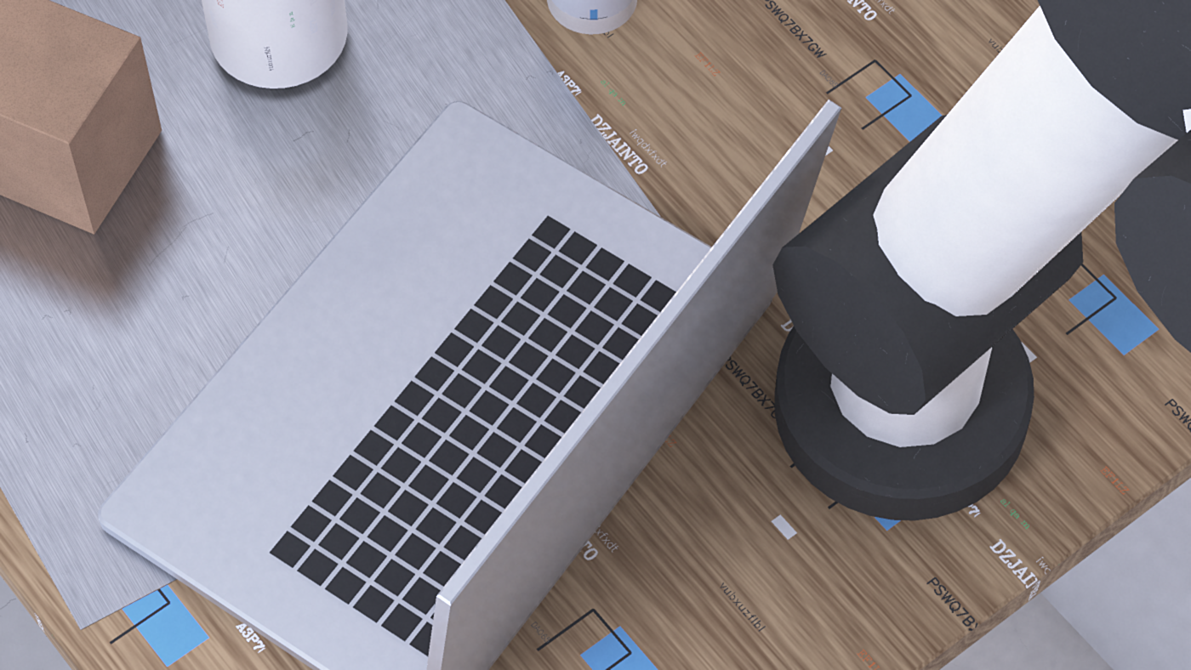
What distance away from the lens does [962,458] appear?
163.5 cm

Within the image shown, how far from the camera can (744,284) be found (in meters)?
1.59

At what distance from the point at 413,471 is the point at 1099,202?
471 millimetres

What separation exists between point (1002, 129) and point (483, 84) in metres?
0.54

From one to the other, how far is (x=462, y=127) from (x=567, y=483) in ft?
1.18

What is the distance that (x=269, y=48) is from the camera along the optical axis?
1.75m

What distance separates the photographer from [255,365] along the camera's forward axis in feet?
5.54

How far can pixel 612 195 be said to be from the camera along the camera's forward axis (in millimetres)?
1744

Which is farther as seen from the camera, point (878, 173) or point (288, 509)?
point (288, 509)

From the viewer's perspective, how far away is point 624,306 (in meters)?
1.71

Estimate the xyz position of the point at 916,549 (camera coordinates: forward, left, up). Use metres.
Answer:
(1.646, -0.177, -0.118)

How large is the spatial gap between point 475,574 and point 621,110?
465 millimetres

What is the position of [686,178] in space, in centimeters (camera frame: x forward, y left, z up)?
(176.5, -5.3, 9.2)

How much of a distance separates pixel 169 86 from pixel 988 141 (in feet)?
2.08

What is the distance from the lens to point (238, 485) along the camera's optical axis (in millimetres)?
1651

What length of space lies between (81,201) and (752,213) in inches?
17.04

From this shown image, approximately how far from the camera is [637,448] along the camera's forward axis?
1606 millimetres

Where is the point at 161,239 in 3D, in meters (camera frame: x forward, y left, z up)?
(1.744, 0.253, 0.056)

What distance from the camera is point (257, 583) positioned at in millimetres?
1622

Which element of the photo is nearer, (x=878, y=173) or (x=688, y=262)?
(x=878, y=173)
